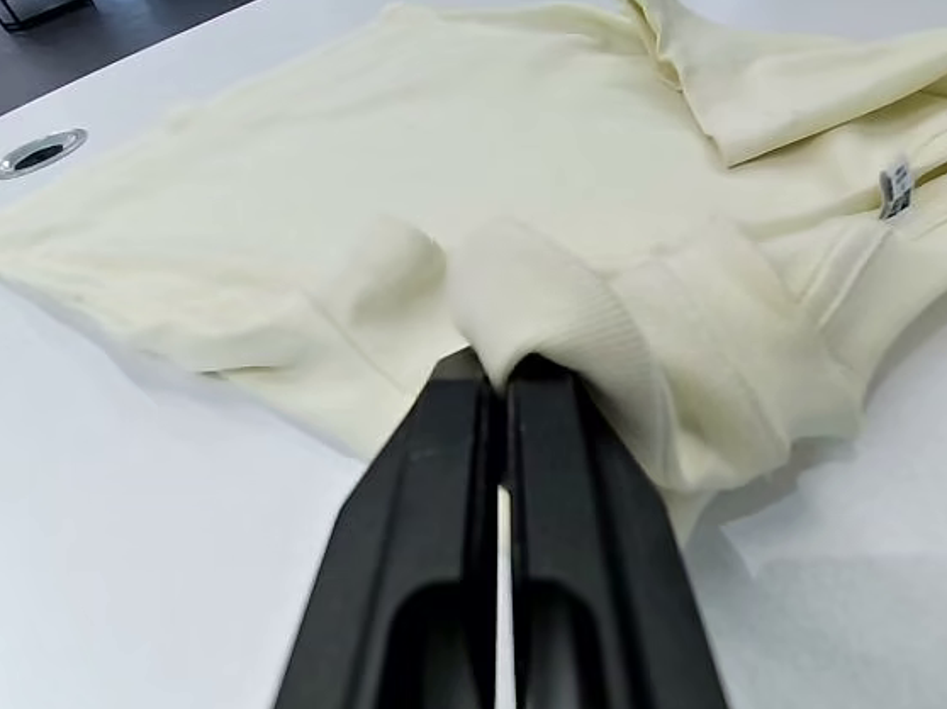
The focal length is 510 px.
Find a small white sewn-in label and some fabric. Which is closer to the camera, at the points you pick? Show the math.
Small white sewn-in label: at (898, 182), depth ≈ 17.1 cm
Fabric: at (633, 199), depth ≈ 20.9 cm
Depths: 17.1 < 20.9
Closer to the camera: small white sewn-in label
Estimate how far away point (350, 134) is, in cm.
28.8
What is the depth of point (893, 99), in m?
0.20
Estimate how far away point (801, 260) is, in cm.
14.9
